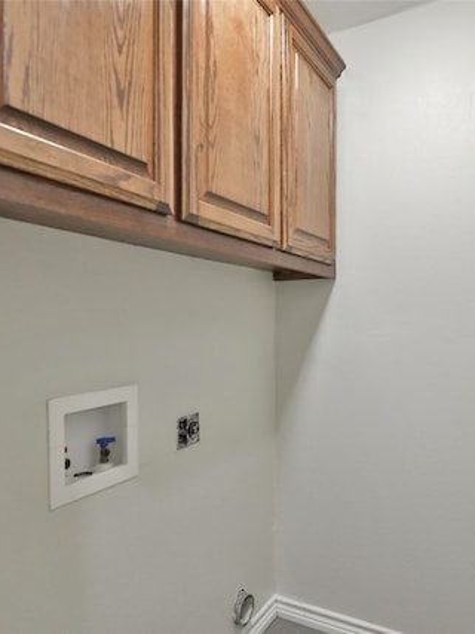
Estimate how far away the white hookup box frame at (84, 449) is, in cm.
111.1
